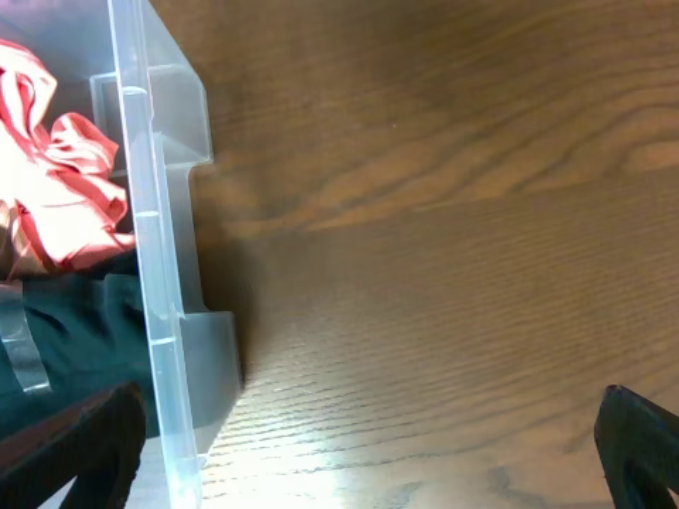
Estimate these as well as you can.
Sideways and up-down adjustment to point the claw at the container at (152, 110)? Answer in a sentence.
Lining up the fingers on the container at (152, 110) means moving them 91 millimetres left and 46 millimetres up.
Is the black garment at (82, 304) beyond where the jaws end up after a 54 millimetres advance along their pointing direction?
Yes
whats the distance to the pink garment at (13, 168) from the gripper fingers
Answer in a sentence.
Measured from the fingertips, the pink garment at (13, 168) is 266 millimetres away.
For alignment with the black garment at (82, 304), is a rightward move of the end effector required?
No
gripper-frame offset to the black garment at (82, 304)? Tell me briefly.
Move 149 millimetres left, 51 millimetres down and 130 millimetres forward.
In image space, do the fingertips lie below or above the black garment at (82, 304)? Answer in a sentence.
The fingertips appear below the black garment at (82, 304) in the image.
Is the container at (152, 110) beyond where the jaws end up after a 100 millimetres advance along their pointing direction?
Yes
